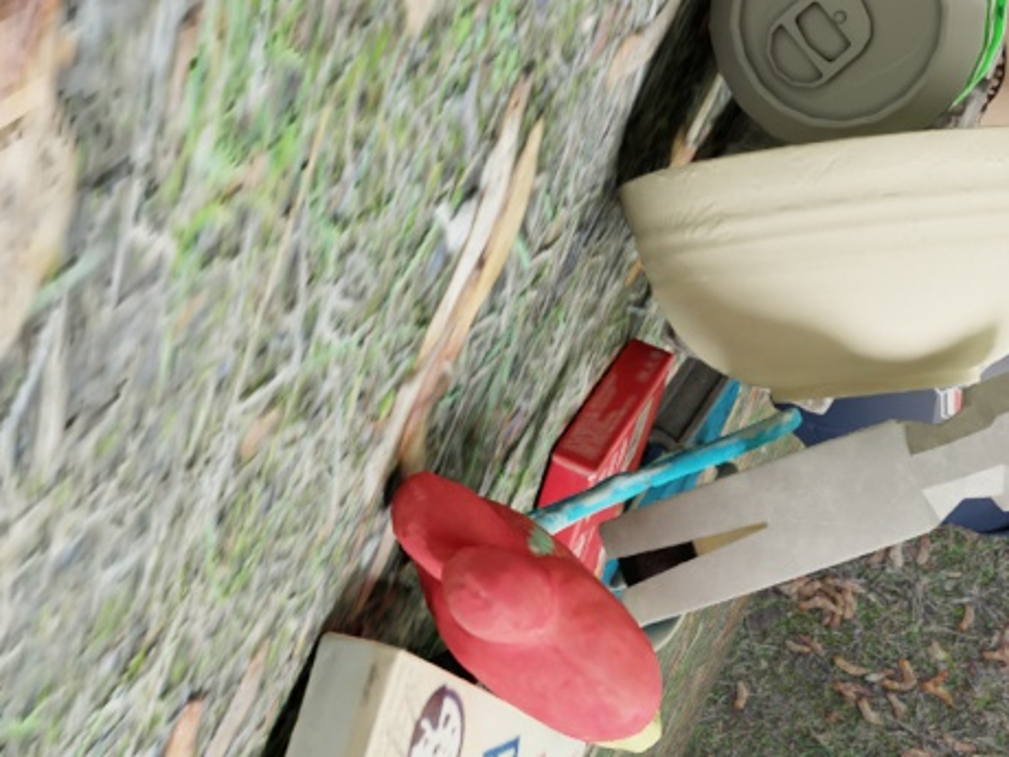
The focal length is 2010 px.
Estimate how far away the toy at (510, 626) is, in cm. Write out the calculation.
Opposite edges: (397, 487), (651, 742)
Real span ≈ 10.3 cm
Span in pixels = √((651 - 397)² + (742 - 487)²) = 360 px
Depth = focal length · real span / span in pixels = 2010 · 10.3 / 360 = 57.5 cm
